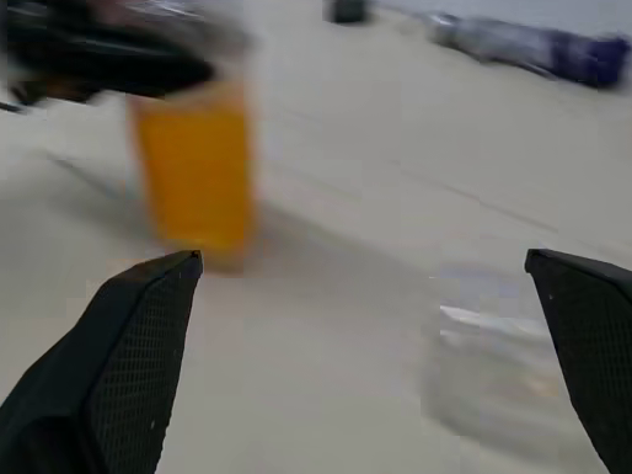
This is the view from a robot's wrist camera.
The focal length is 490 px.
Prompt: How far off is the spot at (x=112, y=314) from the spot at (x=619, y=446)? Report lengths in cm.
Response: Approximately 7.8 cm.

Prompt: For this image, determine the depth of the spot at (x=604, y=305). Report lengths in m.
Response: The depth is 0.078 m.

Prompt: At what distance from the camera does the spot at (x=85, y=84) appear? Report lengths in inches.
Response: 8.5 in or so.

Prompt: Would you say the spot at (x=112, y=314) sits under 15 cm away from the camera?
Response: Yes.

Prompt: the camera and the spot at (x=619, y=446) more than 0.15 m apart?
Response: No.

